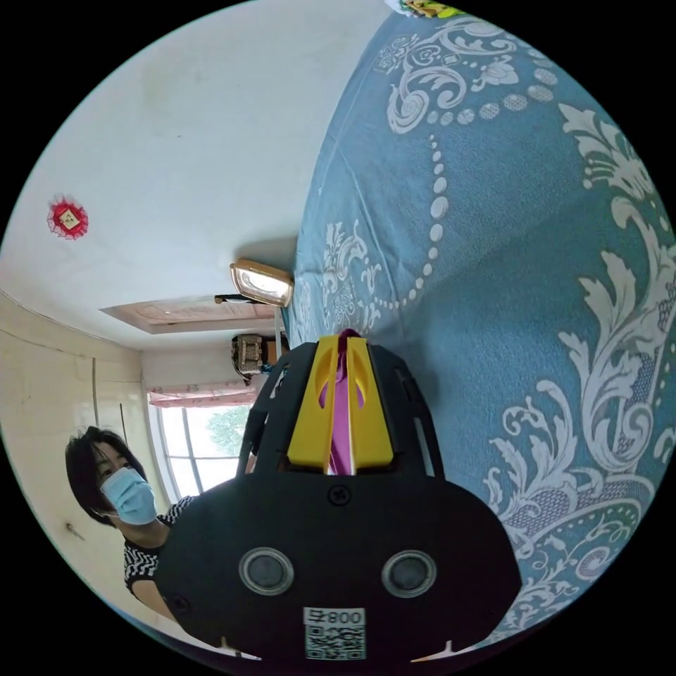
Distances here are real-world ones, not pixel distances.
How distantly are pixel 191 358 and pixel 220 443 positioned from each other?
5.878 feet

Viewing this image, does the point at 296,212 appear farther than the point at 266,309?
No

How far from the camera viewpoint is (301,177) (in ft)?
1.726

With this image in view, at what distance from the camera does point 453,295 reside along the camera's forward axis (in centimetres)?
14.0

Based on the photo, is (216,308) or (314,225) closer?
(314,225)

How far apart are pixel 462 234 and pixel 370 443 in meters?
0.156

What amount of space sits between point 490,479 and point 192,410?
14.921ft

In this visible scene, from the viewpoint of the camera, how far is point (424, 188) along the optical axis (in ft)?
0.478

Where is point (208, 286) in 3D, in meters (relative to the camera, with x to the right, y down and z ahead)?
(-0.976, -0.420, 1.233)

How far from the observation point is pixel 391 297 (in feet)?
0.748

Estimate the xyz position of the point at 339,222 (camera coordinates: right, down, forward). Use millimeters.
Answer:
(-5, -251, 367)

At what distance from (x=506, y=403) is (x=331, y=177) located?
0.525 m

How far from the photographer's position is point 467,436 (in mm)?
128

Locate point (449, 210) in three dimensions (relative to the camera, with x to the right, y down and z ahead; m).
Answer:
(0.089, -0.109, 0.126)

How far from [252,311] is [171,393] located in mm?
2634

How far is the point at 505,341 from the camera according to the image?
0.328 ft

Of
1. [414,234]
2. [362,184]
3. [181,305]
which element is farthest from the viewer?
[181,305]

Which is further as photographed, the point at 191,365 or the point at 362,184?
the point at 191,365

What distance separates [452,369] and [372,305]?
157 mm

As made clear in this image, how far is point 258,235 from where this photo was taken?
2.655ft

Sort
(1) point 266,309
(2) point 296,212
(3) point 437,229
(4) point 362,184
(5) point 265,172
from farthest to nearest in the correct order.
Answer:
(1) point 266,309
(2) point 296,212
(5) point 265,172
(4) point 362,184
(3) point 437,229

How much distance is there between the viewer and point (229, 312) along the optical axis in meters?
2.087

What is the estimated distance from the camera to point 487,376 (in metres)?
0.114
